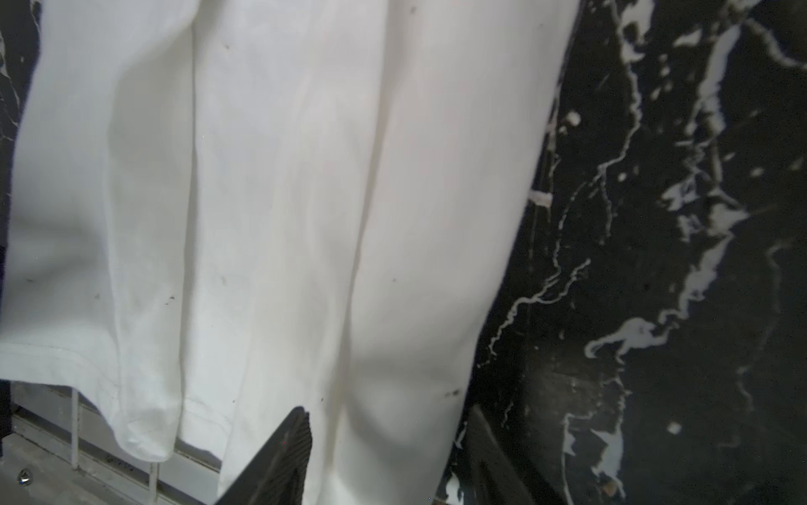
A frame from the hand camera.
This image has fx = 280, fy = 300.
Vertical offset of the white cloth at x=343, y=139 w.r.t. gripper axis, tool frame. (in meters)
0.078 meters up
My fingers vs the white cloth at x=343, y=139: how far apart, left to right in meters?
0.018 meters to the left
How much distance separates the camera from the white cloth at x=343, y=139 in meters?
0.099 meters
